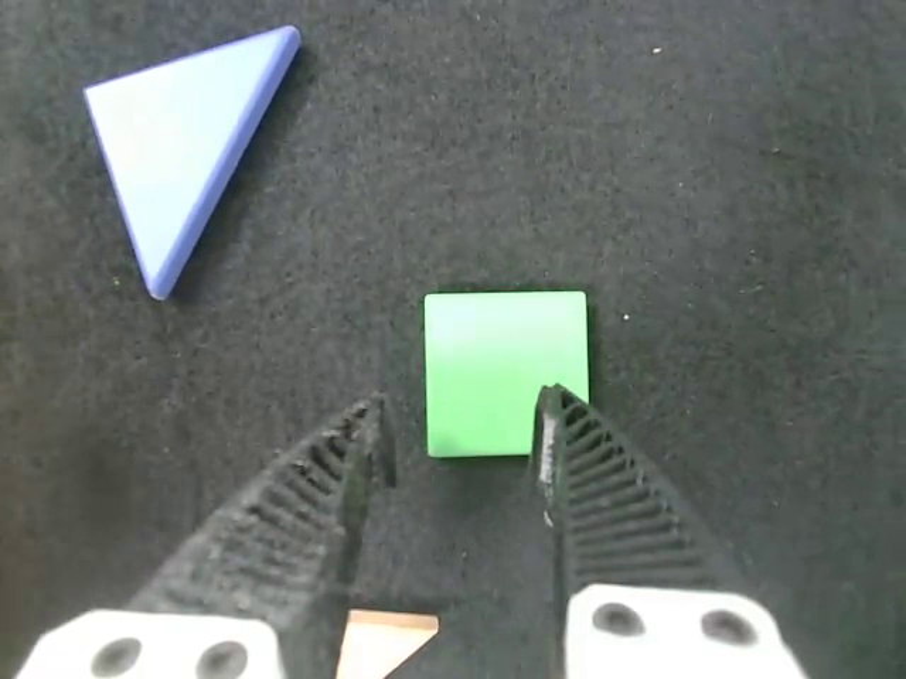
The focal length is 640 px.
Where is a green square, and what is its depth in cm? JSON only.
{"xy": [506, 371], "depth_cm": 14.0}
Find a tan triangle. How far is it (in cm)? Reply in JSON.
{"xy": [384, 641], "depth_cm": 14.0}
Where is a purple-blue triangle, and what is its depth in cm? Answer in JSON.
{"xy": [191, 135], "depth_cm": 14.1}
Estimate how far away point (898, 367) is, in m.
0.147
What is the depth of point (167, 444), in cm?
14.6
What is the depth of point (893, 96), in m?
0.149
